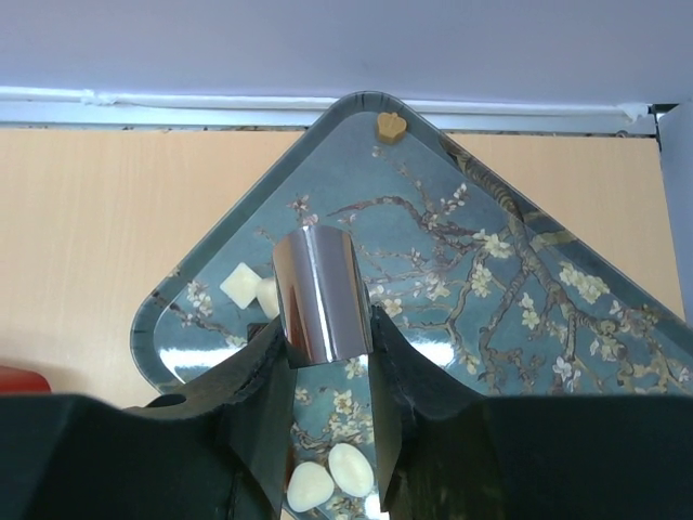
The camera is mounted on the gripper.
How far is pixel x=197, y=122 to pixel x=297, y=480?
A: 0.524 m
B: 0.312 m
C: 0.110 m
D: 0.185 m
B
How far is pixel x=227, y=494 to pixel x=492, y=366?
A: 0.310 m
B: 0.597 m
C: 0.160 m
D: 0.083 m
A
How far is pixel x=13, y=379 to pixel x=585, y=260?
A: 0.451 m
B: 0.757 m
A
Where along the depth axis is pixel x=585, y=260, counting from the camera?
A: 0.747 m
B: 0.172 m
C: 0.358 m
C
